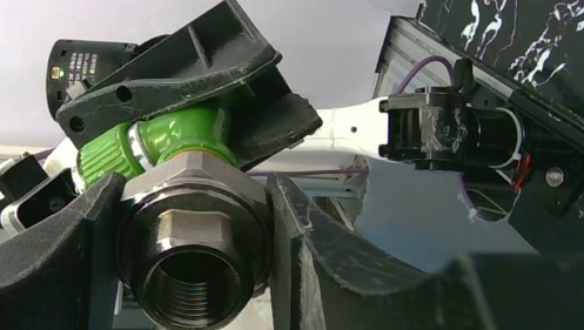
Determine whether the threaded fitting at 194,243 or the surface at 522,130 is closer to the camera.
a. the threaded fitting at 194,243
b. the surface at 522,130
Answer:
a
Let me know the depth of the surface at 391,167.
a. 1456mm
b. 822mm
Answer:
b
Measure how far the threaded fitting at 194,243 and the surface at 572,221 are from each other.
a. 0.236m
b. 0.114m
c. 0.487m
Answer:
c
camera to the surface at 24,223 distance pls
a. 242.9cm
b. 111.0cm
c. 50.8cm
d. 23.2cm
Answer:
d
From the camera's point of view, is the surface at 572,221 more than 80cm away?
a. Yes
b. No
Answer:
b
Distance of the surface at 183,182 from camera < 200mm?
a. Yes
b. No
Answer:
a
